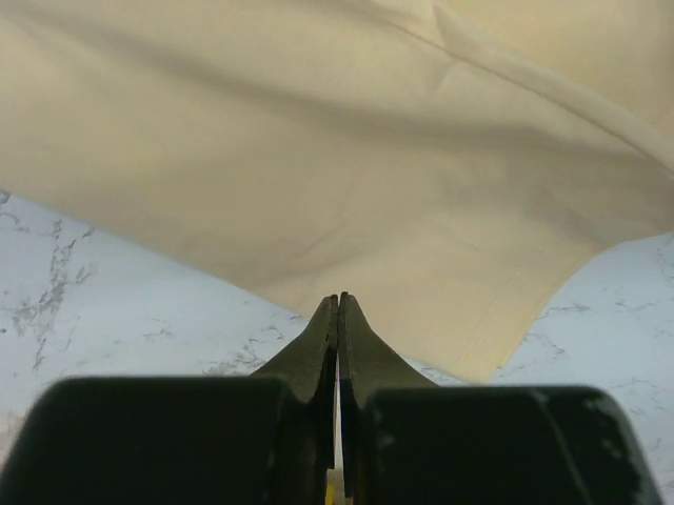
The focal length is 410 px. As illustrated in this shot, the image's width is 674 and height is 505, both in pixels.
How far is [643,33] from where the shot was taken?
0.159 metres

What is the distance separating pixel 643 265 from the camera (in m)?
0.210

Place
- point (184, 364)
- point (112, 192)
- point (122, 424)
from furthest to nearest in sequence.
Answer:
point (184, 364) > point (112, 192) > point (122, 424)

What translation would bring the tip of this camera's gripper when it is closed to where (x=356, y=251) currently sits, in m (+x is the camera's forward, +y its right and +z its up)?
(0.063, 0.009, 0.020)

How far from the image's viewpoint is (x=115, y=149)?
19.1 cm

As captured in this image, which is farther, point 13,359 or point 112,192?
point 13,359

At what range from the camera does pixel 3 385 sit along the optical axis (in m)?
0.274

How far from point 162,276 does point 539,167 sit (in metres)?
0.199

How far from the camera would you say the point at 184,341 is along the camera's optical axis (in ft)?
0.813

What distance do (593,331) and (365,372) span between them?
0.206 meters

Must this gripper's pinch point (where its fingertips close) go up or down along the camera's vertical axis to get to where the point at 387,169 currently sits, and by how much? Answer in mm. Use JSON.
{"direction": "up", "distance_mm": 58}

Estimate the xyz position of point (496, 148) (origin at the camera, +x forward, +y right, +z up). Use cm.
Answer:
(18.4, 6.9, 4.7)

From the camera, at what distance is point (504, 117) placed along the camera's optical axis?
0.177m

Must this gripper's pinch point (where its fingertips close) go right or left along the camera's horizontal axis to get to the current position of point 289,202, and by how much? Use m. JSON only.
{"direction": "left", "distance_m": 0.025}

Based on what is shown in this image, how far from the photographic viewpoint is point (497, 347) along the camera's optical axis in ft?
0.787

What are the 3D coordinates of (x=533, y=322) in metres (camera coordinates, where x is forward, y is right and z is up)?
(0.230, 0.107, -0.038)

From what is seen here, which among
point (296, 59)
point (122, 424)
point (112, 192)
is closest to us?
point (122, 424)

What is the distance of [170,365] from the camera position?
25.8 cm

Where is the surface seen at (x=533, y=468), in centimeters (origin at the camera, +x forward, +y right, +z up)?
(3.0, 1.4, -1.6)

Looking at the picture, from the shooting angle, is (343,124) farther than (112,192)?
No

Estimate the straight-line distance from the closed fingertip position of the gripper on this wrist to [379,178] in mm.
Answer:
72

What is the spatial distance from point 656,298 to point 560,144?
0.109 m

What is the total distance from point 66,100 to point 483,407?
21.6 cm

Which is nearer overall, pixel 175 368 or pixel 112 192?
pixel 112 192

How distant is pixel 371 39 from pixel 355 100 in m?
0.024

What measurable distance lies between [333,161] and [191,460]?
0.170 m

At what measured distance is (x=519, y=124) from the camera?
178 millimetres
